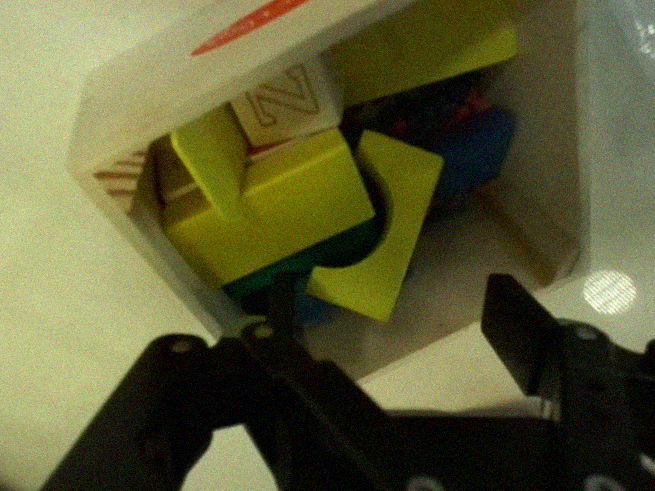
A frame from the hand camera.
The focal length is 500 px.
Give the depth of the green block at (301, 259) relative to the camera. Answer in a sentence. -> The depth is 172 millimetres.
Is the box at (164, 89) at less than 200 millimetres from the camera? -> Yes.
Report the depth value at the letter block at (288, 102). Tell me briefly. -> Somewhere near 143 millimetres.
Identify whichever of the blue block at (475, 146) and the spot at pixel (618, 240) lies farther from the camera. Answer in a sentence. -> The spot at pixel (618, 240) is the farther one.
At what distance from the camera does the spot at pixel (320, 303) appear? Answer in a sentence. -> It's roughly 201 millimetres from the lens.
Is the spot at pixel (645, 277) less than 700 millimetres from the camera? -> Yes.
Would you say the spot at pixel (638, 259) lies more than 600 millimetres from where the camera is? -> No.
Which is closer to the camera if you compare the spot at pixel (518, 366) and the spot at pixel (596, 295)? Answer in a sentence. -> It's the spot at pixel (518, 366).
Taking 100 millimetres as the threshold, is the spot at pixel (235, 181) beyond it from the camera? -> Yes.
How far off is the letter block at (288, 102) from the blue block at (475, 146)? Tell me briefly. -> 80 millimetres or so.
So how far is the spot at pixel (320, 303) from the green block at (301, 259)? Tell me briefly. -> approx 35 millimetres
